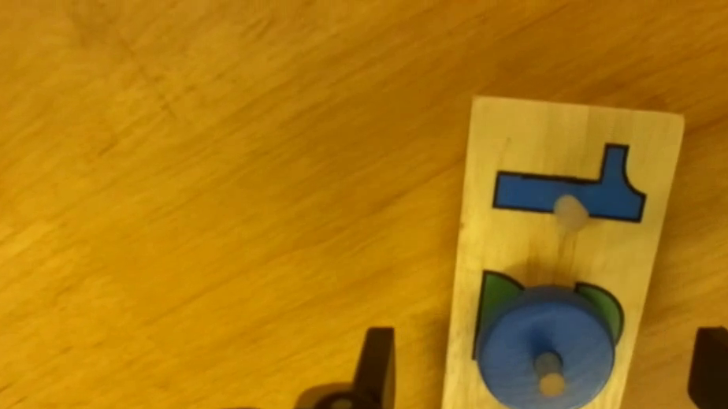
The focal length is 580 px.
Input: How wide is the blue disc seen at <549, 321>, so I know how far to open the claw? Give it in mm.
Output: 38 millimeters
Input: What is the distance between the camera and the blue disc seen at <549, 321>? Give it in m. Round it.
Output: 0.16 meters
